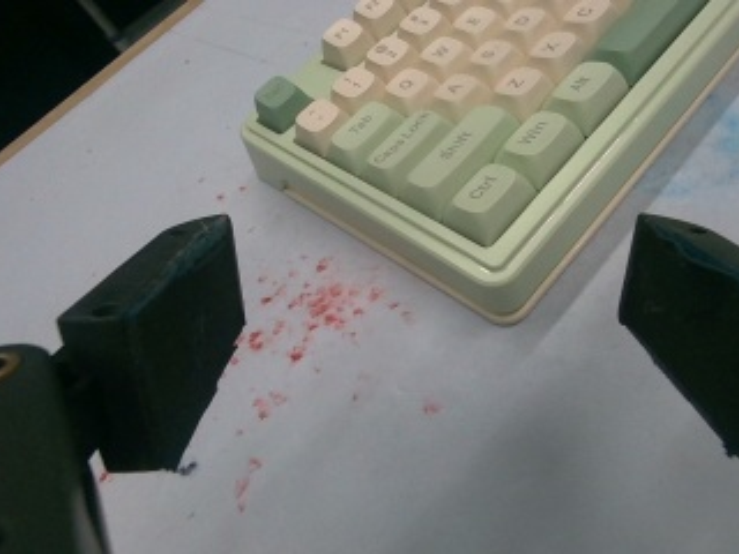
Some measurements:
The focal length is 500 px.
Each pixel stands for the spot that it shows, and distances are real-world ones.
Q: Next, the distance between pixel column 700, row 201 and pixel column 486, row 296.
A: ~2.8 inches
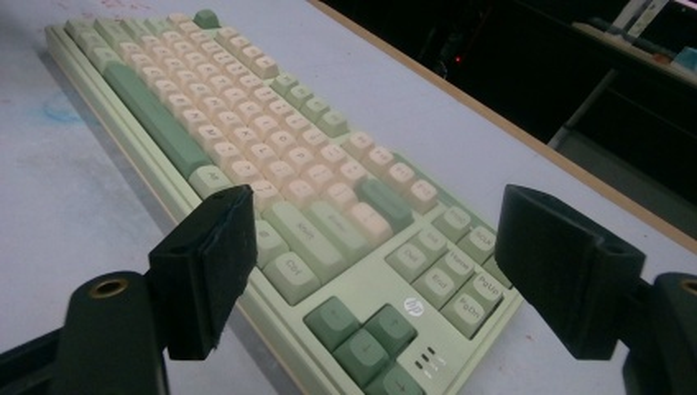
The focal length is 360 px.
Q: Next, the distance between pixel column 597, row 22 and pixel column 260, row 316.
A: ~55.3 inches
